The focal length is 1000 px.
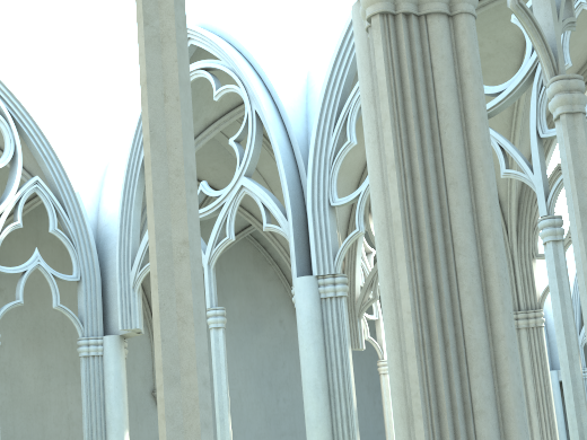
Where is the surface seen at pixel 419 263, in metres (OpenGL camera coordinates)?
(0.56, -0.19, -4.42)

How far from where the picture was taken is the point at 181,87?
351 centimetres

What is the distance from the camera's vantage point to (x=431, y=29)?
475 centimetres

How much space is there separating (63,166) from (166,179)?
35.2 feet

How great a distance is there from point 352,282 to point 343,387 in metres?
6.20

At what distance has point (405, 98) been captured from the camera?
4640mm

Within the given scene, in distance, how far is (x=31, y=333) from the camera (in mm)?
17857

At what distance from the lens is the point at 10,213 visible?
17.2 m

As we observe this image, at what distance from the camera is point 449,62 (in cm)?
471

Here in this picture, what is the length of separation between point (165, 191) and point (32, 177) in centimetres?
1132

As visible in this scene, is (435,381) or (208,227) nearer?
(435,381)

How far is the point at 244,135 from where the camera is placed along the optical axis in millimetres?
12452

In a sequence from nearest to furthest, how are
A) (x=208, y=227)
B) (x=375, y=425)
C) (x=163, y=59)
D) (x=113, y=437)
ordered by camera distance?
(x=163, y=59), (x=113, y=437), (x=208, y=227), (x=375, y=425)

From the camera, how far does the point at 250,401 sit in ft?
70.1

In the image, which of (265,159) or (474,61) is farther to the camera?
(265,159)

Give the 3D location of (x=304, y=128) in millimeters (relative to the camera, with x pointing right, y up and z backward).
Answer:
(138, 1101, -12177)

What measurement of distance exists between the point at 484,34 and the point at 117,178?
566 cm

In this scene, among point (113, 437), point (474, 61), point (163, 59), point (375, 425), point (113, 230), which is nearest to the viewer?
point (163, 59)

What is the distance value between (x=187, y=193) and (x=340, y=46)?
8201mm

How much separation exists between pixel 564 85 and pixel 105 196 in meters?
9.75

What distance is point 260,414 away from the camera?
70.5ft

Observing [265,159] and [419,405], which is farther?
[265,159]

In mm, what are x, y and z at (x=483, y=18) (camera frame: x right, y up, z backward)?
(2550, 2698, -13418)
